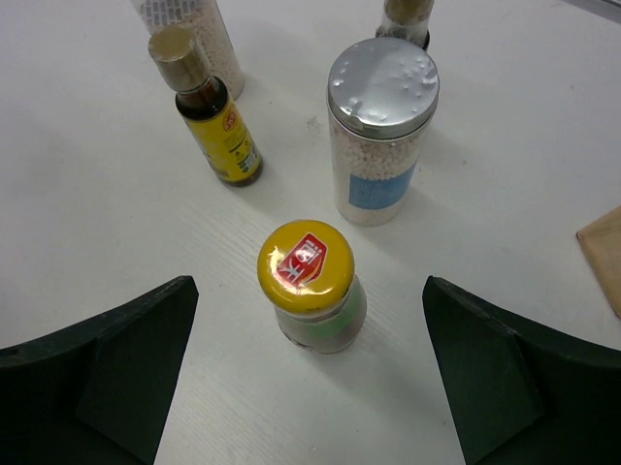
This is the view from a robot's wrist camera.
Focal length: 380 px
If we only count the gripper's forward direction, how far is the yellow-capped dark red bottle near (x=206, y=106) from the fingertips? Answer in centimeters. Leave out the unit. Answer: 14.1
Quick one: fingertip distance to the white jar near (x=384, y=81)? Answer in centimeters. Leave out the unit. Answer: 11.3
Which direction and how far sideways to align the fingertips with the yellow-capped dark red bottle near (x=206, y=106)? Answer in centimeters. Leave out the unit. Count right as positive. Answer: -6.7
How far back from the lens is the yellow cap near (x=305, y=265)? Answer in centimeters. Leave out the unit. Answer: 12.6
